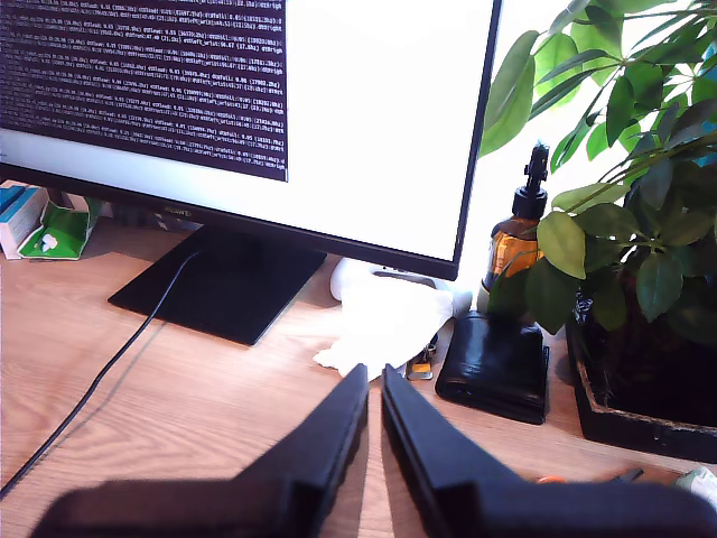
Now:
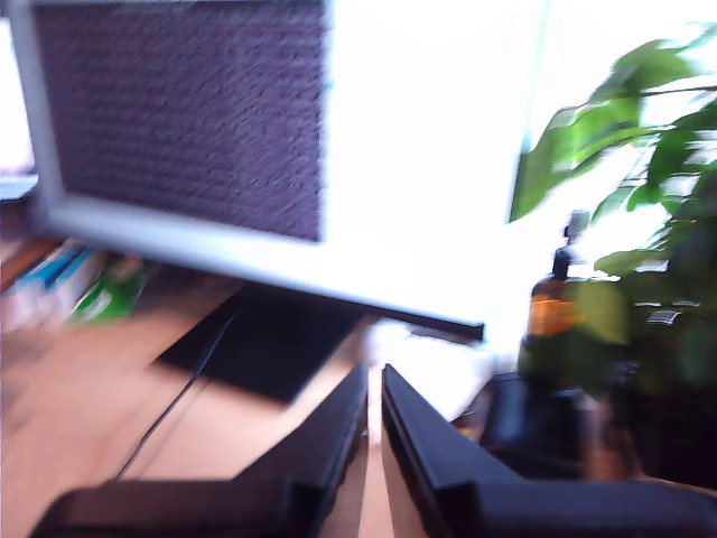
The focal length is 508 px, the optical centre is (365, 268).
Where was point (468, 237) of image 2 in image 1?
[433, 171]
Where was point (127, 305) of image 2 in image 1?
[75, 246]
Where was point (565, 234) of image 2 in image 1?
[525, 172]
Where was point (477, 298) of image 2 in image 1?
[440, 235]
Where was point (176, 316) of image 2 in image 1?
[129, 257]
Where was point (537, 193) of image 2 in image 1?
[499, 127]
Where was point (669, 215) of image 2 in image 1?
[627, 151]
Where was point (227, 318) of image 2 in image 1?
[185, 259]
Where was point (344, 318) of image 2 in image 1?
[306, 259]
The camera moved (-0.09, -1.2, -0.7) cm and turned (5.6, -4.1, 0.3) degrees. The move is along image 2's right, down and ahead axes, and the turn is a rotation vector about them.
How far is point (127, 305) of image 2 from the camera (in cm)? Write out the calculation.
In image 1: (75, 246)
Lens distortion: small
With the camera's turn undone = (75, 246) rotated by (-5.6, 4.1, -0.3) degrees = (121, 297)
Shift in y = 297 - 305 = -8 px, too small to triangulate
Estimated depth ≈ 66.4 cm
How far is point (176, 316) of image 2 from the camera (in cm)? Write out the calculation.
In image 1: (129, 257)
Lens distortion: small
With the camera's turn undone = (129, 257) rotated by (-5.6, 4.1, -0.3) degrees = (171, 307)
Shift in y = 307 - 316 = -9 px, too small to triangulate
Estimated depth ≈ 65.6 cm
